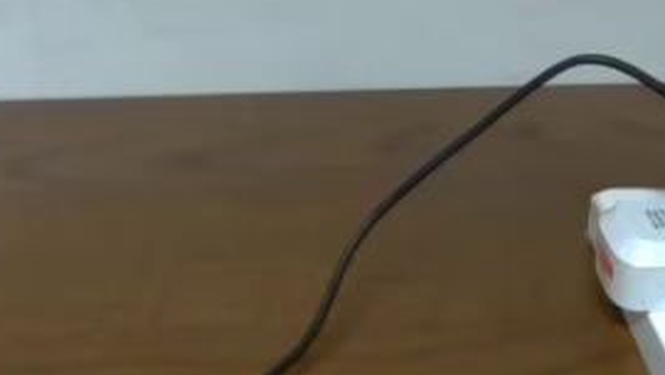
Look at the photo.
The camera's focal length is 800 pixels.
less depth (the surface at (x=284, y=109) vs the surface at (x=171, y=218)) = surface at (x=171, y=218)
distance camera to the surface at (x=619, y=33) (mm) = 588
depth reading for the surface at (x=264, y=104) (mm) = 611
